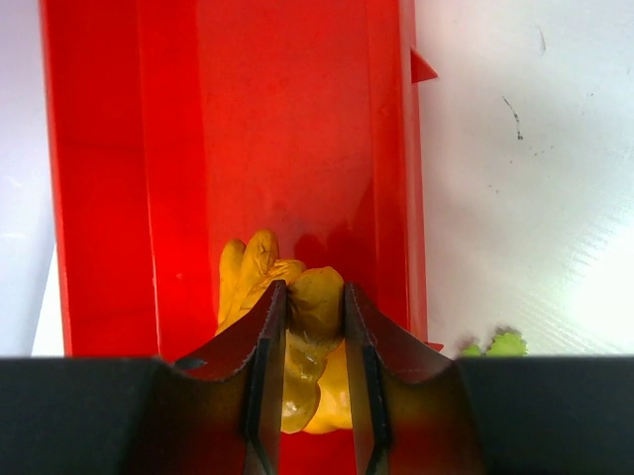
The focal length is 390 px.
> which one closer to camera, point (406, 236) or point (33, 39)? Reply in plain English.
I'd say point (406, 236).
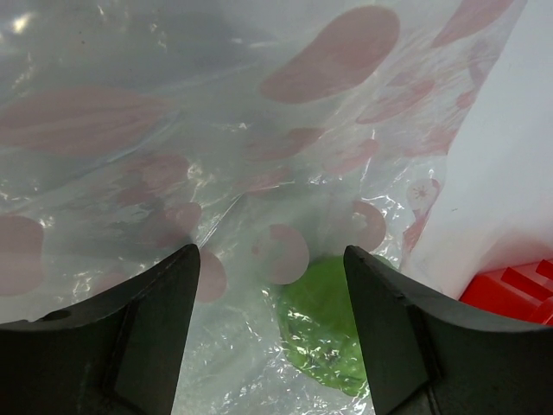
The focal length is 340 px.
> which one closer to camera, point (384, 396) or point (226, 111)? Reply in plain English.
I'd say point (384, 396).
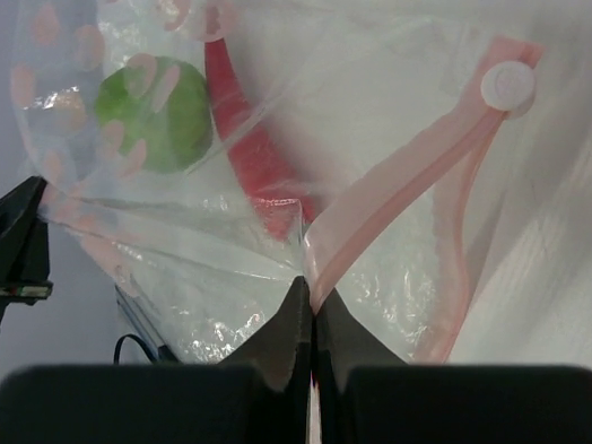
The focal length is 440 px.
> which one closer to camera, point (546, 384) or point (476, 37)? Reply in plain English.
I'd say point (546, 384).
